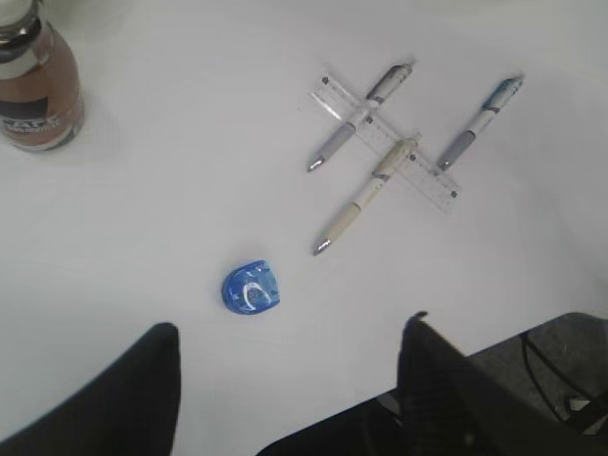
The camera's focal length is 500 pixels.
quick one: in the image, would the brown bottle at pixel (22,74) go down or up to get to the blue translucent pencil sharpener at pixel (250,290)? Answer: down
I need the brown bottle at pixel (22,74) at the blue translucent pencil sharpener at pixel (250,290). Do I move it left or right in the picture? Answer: right
